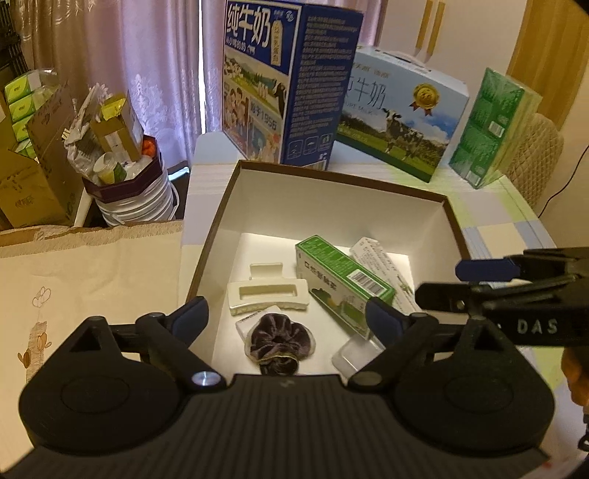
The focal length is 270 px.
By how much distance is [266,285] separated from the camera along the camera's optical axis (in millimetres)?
285

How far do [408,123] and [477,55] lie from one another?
1.629ft

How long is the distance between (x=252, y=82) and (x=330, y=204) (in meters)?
0.211

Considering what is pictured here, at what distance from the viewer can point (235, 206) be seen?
0.286 meters

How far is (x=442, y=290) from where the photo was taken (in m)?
0.147

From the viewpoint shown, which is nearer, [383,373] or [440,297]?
[383,373]

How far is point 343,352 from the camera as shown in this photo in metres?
0.272

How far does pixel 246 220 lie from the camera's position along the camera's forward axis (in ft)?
1.123

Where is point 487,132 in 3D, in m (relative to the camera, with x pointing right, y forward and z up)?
(0.415, 0.430, 0.207)

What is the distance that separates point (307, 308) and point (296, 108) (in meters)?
0.236

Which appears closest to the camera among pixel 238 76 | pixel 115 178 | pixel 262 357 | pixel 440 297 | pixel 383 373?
pixel 383 373

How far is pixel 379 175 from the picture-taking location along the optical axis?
487 mm

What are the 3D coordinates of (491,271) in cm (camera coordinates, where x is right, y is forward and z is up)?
(16.0, 17.0, -3.0)

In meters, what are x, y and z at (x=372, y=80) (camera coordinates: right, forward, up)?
(0.151, 0.420, 0.271)

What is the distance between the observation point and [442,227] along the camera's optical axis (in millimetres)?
285

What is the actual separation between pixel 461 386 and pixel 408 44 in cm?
121.7

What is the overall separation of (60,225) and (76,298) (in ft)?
0.993

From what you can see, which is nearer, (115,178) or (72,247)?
(72,247)

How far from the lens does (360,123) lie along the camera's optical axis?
1.610 feet

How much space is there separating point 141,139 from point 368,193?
84.0 centimetres

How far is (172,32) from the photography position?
36.04 inches

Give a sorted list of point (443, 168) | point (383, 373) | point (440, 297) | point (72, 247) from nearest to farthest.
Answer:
point (383, 373) → point (440, 297) → point (443, 168) → point (72, 247)

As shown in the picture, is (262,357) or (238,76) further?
(238,76)
